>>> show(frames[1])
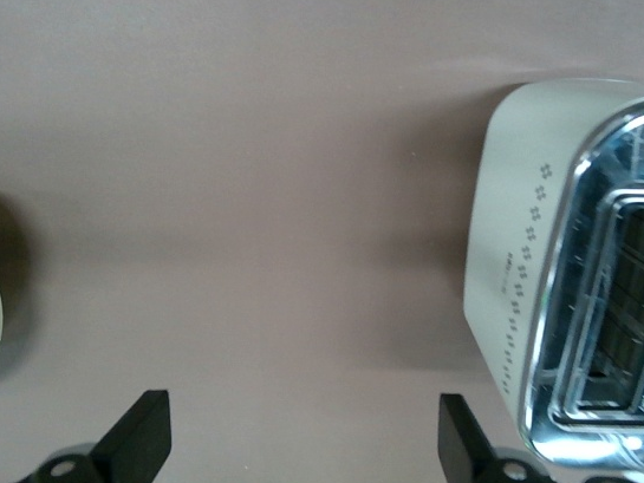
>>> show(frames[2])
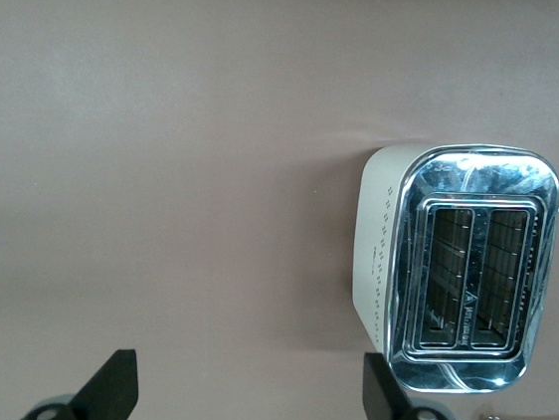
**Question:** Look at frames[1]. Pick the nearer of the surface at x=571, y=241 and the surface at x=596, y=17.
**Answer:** Pretty sure it's the surface at x=571, y=241.

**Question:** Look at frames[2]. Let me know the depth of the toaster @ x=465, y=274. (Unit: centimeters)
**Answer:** Around 36.2 cm.

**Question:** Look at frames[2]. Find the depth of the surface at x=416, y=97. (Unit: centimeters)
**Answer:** 50.7 cm, roughly.

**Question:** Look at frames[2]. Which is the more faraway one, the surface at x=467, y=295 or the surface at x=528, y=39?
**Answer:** Farther: the surface at x=528, y=39

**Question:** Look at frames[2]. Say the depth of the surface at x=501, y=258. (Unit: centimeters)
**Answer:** It's roughly 38.5 cm from the lens.

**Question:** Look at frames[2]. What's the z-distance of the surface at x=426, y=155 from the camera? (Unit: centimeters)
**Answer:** 34.6 cm from the camera.

